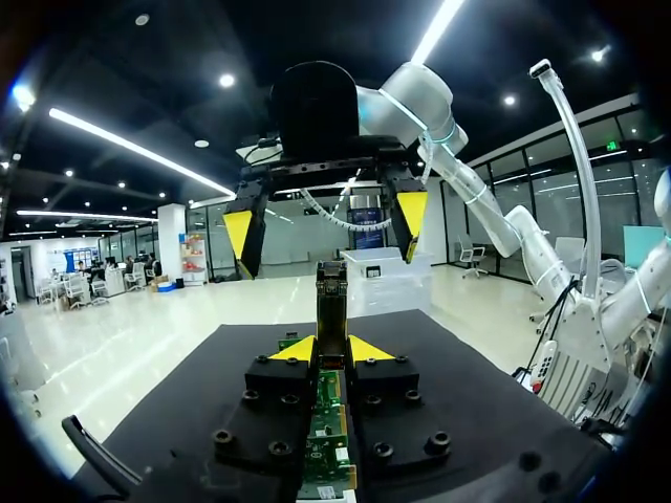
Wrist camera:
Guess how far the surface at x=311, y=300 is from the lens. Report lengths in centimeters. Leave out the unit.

355.0

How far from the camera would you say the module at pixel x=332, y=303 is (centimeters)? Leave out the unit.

11.2

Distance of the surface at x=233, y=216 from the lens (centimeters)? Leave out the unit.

14.1

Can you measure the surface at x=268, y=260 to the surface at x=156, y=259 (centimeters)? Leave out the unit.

352.9

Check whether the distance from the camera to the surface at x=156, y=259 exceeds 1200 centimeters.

no

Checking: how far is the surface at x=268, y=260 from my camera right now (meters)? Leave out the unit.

5.433

